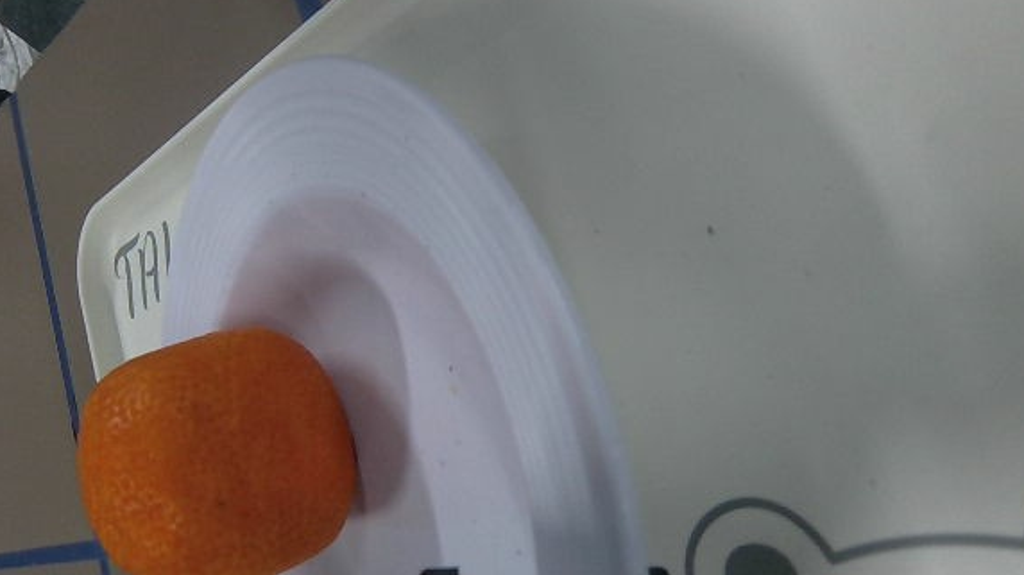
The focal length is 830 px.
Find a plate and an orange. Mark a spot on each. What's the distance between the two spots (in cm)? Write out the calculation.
Plate: pixel (351, 224), depth ≈ 21.0 cm
Orange: pixel (219, 470), depth ≈ 21.9 cm
Gap in the image plane ≈ 7.3 cm
Depth gap = 21.9 - 21.0 = 0.9 cm
Straight-line distance = √(gap in the image plane² + depth gap²) = √(7.3² + 0.9²) = 7.4 cm
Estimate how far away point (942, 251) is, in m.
0.149
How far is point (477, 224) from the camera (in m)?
0.153
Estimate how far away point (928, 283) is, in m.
0.151
